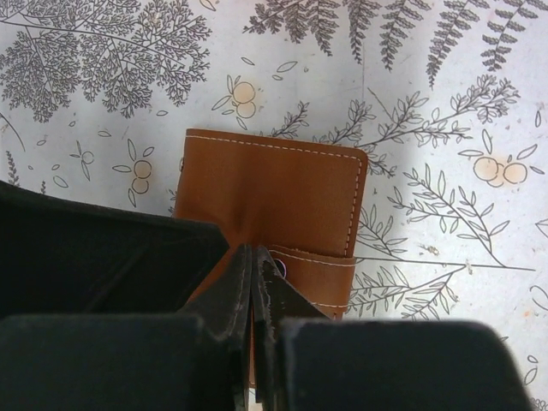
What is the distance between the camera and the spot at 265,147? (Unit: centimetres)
The depth is 15.0 cm.
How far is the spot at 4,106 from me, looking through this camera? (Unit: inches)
That's 7.5 in.
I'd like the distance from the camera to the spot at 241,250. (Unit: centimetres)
Looks like 13.9 cm.
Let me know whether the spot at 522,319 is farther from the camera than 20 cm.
nope
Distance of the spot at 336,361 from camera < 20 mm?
nope
